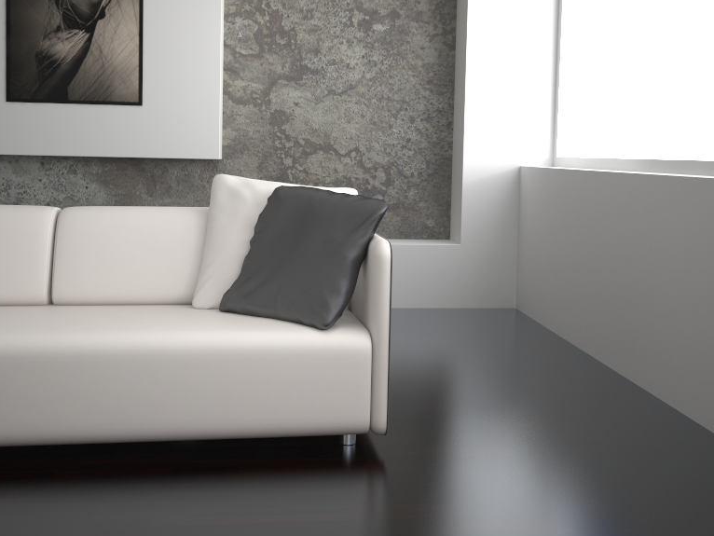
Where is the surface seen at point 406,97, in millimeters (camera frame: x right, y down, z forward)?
(313, -1071, 5082)

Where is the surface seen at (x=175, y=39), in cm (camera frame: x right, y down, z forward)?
(-104, -131, 461)

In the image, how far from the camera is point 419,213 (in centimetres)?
520

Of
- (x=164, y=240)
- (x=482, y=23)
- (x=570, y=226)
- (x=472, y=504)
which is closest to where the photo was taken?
(x=472, y=504)

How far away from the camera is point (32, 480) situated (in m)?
2.35

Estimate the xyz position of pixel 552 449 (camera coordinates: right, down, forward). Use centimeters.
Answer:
(62, 58, 267)

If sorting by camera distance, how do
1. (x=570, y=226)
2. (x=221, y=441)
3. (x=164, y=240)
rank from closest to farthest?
(x=221, y=441)
(x=164, y=240)
(x=570, y=226)

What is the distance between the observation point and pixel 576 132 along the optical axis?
4947 millimetres

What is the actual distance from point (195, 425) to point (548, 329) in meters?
2.50

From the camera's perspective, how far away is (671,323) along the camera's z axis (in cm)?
313

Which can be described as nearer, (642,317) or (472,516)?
(472,516)

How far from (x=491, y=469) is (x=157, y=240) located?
1.41m

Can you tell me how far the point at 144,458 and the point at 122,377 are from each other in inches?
10.8

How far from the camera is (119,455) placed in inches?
100

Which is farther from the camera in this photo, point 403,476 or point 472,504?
point 403,476

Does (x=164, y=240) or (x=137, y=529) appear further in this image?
(x=164, y=240)

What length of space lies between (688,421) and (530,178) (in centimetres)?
207

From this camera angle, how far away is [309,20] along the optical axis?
495 cm

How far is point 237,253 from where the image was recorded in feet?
9.60

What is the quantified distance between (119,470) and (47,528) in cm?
37

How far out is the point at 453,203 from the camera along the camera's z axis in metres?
5.14

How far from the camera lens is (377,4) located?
498 centimetres

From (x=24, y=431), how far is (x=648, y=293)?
234cm
